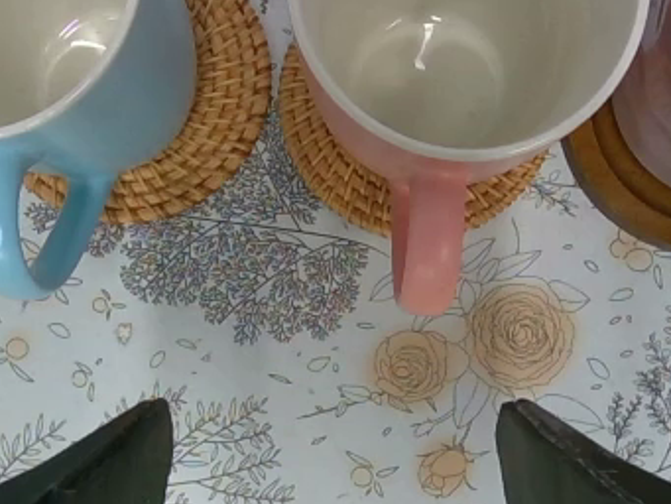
Judging from the image, how far is the salmon cup at <459, 2> from the coaster at <315, 146>?
[A] 10 centimeters
[B] 5 centimeters
[C] 15 centimeters
[D] 7 centimeters
-> [D] 7 centimeters
How much distance separates the camera from the coaster at <315, 146>?
[A] 14 centimeters
[B] 28 centimeters
[C] 7 centimeters
[D] 3 centimeters
-> [B] 28 centimeters
For this photo, is the spot at pixel <372, 465> or the spot at pixel <4, 168> closer to the camera?
[A] the spot at pixel <372, 465>
[B] the spot at pixel <4, 168>
-> [B] the spot at pixel <4, 168>
I want to know how far the salmon cup at <459, 2> is from the camera.
[A] 49 centimeters
[B] 26 centimeters
-> [B] 26 centimeters
Depth of the spot at pixel <487, 377> from the viewer?
[A] 28 centimeters
[B] 47 centimeters
-> [A] 28 centimeters
What's the camera depth reading for the spot at pixel <203, 461>?
[A] 10 centimeters
[B] 6 centimeters
[C] 28 centimeters
[D] 17 centimeters
-> [C] 28 centimeters
Tell me how far into the scene the spot at pixel <160, 115> sits, measured from the camera.
[A] 11 centimeters
[B] 100 centimeters
[C] 48 centimeters
[D] 23 centimeters
-> [D] 23 centimeters
